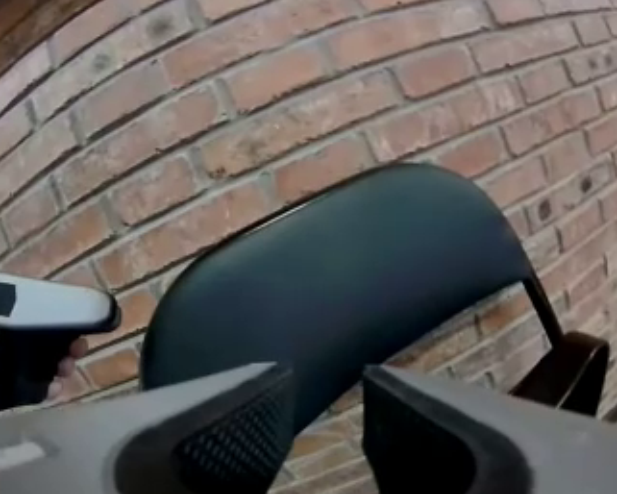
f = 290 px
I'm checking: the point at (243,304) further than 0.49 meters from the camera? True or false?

False

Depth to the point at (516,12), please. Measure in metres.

0.283 meters

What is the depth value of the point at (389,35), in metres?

0.288 meters

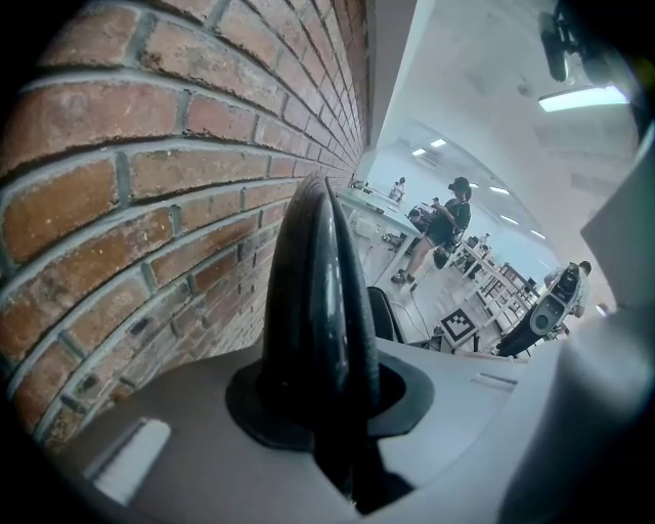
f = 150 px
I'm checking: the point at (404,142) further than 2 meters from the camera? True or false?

True

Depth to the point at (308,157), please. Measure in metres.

0.419 meters

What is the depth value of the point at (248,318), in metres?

0.514 meters

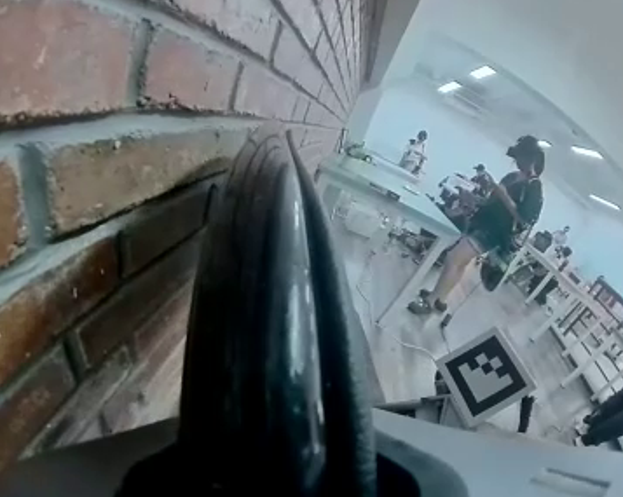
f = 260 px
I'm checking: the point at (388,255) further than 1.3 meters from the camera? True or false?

True

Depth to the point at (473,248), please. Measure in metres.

1.846 meters

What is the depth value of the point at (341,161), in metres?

1.509 meters

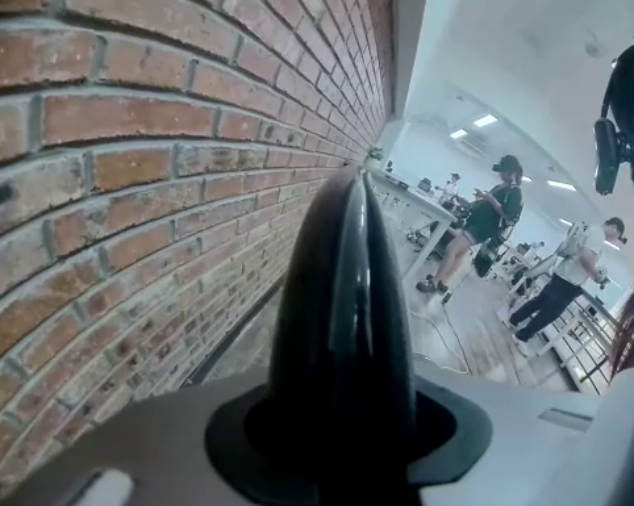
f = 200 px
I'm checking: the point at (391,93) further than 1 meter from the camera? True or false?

True

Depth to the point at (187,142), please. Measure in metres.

0.258 meters

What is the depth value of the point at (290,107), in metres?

0.430 meters

